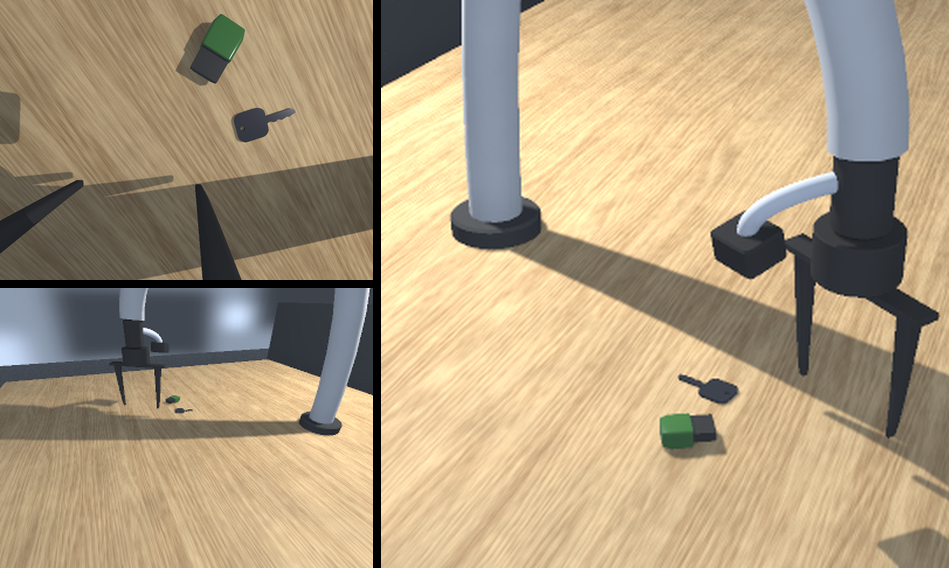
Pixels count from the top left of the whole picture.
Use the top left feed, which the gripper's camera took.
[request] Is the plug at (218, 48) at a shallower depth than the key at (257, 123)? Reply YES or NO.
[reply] YES.
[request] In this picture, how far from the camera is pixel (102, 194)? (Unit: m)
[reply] 0.163 m.
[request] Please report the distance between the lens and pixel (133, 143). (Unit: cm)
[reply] 15.2 cm.
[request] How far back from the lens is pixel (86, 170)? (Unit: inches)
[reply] 6.2 in.
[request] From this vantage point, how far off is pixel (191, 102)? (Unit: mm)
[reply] 143 mm.
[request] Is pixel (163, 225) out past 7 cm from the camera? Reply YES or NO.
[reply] YES.
